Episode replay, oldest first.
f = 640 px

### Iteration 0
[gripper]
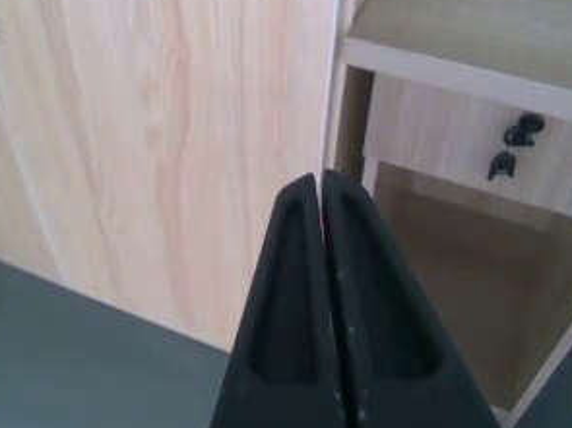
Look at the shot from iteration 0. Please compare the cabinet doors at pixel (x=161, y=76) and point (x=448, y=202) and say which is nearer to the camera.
The cabinet doors at pixel (x=161, y=76)
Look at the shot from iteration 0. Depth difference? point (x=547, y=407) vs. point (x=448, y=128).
38.0 cm

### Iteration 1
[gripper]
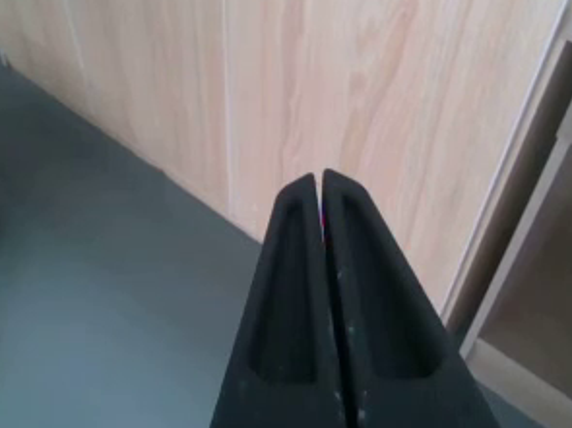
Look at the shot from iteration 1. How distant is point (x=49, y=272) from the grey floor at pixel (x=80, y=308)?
9.1 cm
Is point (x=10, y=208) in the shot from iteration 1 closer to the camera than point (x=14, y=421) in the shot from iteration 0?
No
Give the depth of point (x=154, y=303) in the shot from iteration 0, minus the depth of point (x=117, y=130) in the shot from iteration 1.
-25.0 cm
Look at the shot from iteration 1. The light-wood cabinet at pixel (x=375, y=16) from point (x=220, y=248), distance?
51.1 cm
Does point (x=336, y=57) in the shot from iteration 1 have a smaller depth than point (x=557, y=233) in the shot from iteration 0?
Yes
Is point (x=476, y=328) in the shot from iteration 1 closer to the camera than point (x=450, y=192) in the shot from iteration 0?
Yes
